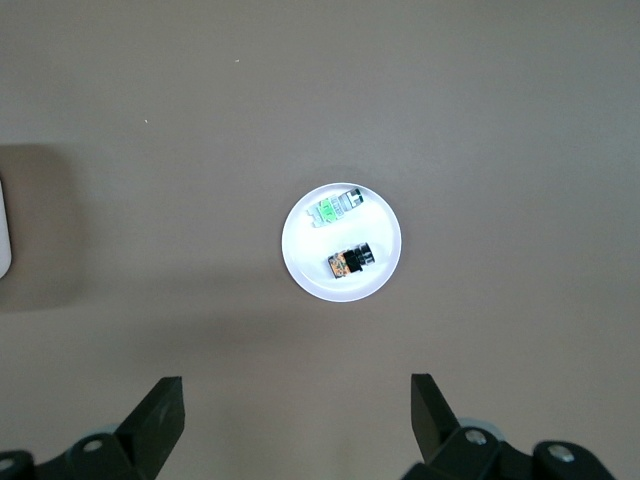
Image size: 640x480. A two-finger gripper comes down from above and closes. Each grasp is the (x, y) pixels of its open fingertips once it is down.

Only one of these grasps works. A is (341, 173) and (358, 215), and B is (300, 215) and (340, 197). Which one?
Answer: A

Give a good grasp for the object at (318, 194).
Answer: [[372, 215], [391, 200]]

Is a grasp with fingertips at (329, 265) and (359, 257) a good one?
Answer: No

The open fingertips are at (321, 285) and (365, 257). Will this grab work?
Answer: No

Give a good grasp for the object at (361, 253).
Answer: [[344, 242], [356, 275]]

